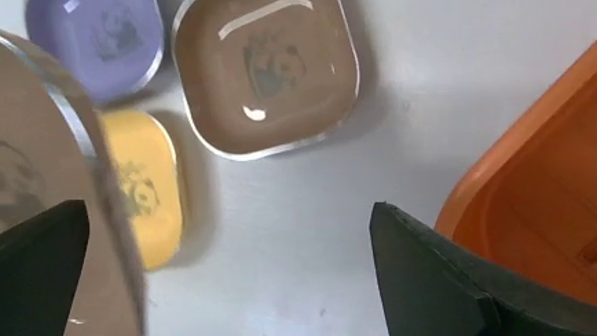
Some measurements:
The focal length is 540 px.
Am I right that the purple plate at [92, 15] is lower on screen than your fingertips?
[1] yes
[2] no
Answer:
2
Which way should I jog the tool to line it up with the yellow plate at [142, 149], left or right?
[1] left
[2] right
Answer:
1
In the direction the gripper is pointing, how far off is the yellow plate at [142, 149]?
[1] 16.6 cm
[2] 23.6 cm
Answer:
2
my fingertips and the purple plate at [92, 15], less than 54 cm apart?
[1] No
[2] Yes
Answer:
2
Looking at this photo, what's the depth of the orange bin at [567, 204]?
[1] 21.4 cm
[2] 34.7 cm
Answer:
2
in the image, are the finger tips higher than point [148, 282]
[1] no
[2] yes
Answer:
2
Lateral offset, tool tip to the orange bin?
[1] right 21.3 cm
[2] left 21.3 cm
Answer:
1
